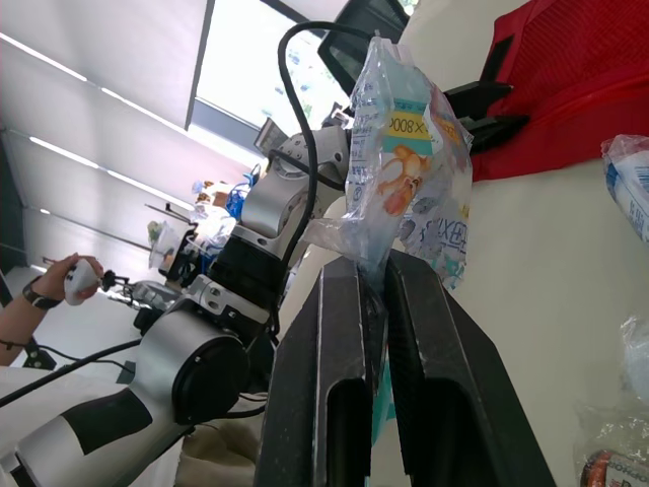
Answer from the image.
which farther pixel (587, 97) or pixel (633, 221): pixel (587, 97)
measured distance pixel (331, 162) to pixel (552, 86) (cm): 17.4
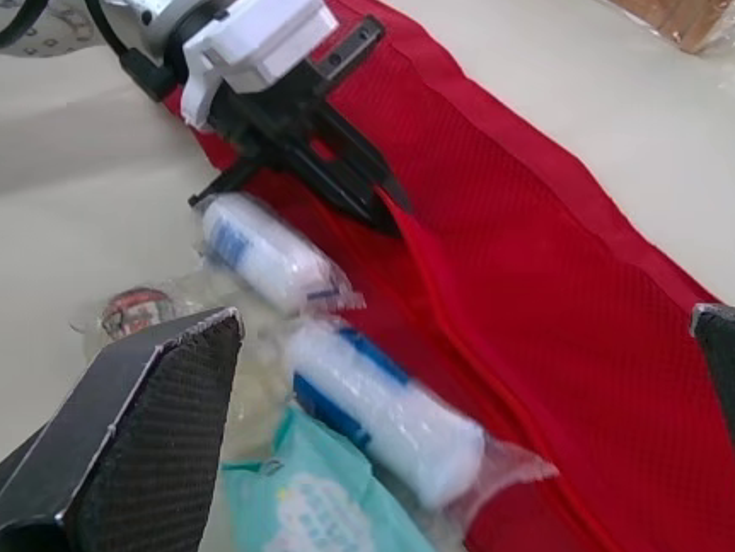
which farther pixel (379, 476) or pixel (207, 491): pixel (379, 476)
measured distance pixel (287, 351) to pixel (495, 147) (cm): 18.2
